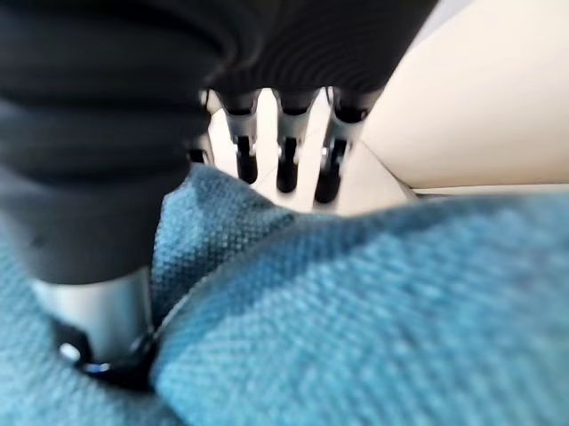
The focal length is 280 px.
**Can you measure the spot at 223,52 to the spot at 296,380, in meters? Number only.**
0.062

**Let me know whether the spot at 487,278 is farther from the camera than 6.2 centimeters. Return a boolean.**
False

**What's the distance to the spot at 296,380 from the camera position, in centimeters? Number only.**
5.3

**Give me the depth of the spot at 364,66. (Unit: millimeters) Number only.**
70

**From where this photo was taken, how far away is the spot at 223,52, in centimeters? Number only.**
5.1

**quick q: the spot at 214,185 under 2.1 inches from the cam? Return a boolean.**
False

